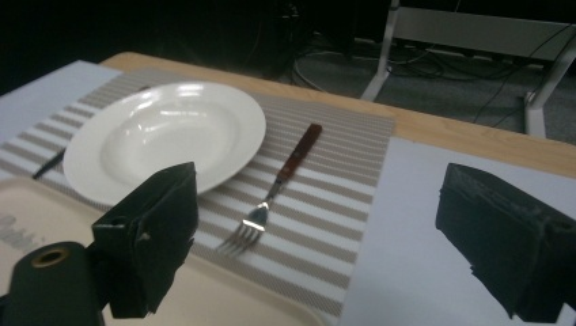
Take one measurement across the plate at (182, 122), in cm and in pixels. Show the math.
Real span ≈ 20.8 cm
Edges: (66, 154), (265, 128)
Span in the image = √((265 - 66)² + (154 - 128)²) = 201 px
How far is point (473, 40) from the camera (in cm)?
136.6
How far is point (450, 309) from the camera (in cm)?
21.8
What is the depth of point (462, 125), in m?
0.408
